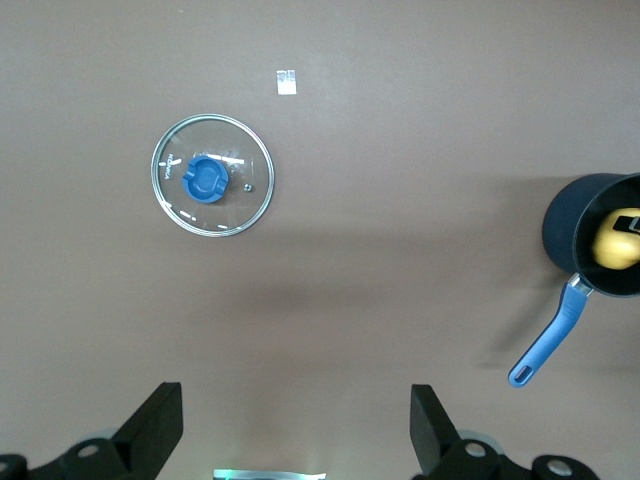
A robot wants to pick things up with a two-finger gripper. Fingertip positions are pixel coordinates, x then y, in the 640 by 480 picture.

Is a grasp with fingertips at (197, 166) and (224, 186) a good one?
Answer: No

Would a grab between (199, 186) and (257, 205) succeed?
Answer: No

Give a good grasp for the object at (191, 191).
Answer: [[198, 149], [221, 205]]

